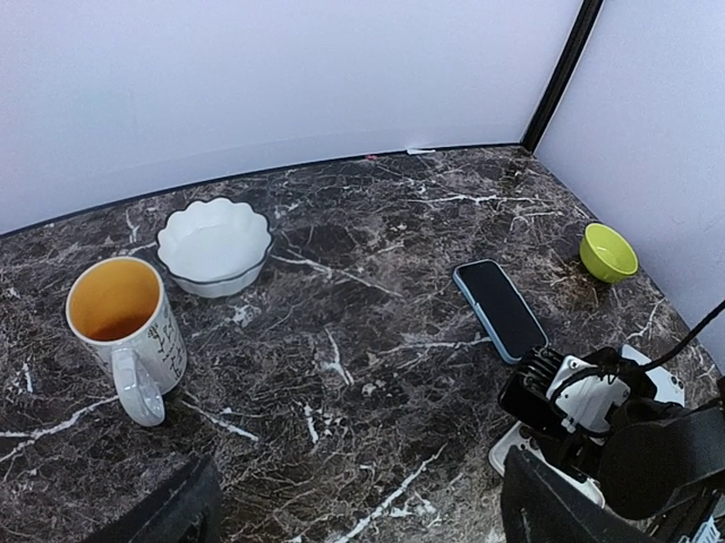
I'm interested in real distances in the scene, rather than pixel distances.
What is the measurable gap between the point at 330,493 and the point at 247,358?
0.528ft

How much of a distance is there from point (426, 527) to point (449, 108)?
27.09 inches

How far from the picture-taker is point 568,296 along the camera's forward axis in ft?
1.720

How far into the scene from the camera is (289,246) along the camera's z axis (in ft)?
1.631

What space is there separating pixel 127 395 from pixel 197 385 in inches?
4.66

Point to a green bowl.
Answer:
[608,250]

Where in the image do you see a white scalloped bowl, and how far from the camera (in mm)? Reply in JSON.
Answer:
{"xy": [215, 243], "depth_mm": 465}

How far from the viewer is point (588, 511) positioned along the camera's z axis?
0.185ft

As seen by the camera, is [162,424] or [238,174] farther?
[238,174]

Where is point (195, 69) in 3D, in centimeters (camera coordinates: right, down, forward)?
(-20.8, -26.8, 43.6)

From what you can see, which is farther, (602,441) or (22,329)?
(22,329)

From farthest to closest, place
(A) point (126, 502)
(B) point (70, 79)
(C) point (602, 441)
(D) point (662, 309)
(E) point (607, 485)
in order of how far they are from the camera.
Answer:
(D) point (662, 309) → (B) point (70, 79) → (A) point (126, 502) → (C) point (602, 441) → (E) point (607, 485)

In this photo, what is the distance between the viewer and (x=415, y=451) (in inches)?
13.81

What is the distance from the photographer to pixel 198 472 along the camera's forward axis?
8.2cm

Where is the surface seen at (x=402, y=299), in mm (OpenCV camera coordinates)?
(60, 32, 473)

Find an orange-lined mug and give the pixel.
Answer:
(125, 335)

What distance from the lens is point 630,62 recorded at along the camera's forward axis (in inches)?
22.55

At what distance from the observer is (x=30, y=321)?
13.85 inches

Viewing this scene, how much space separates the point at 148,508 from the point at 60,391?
37.3 cm

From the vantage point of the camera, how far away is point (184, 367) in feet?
1.157
